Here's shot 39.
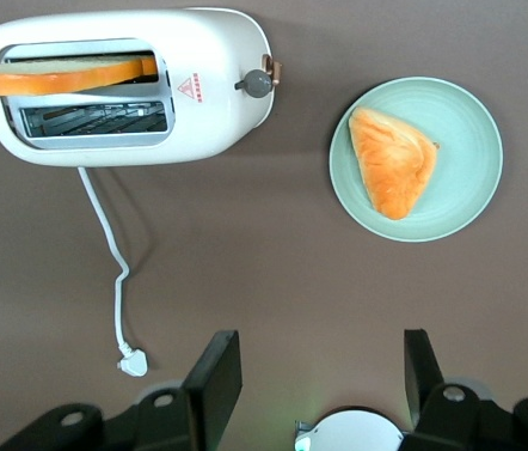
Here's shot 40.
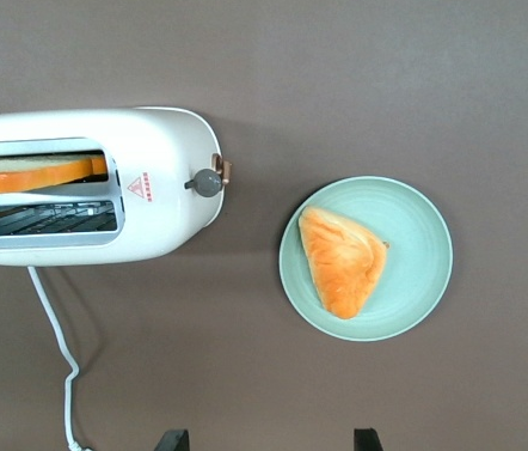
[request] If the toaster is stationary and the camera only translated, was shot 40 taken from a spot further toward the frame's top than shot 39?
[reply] Yes
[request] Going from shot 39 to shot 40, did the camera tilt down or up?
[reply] Up
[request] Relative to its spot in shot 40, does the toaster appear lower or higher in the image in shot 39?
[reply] Higher
